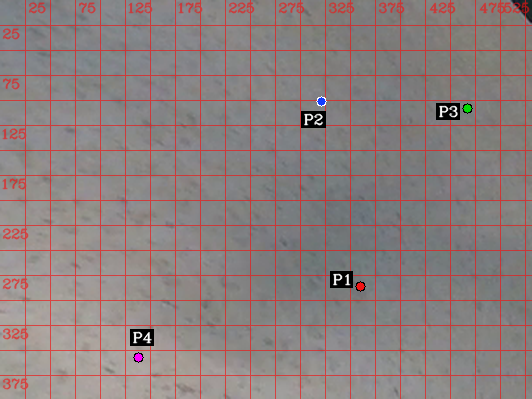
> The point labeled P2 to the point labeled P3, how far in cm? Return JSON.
{"value_cm": 18.0}
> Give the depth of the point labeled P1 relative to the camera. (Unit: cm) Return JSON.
{"value_cm": 38.9}
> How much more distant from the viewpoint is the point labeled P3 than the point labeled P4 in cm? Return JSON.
{"value_cm": 25.8}
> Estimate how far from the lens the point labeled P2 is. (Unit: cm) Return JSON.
{"value_cm": 39.1}
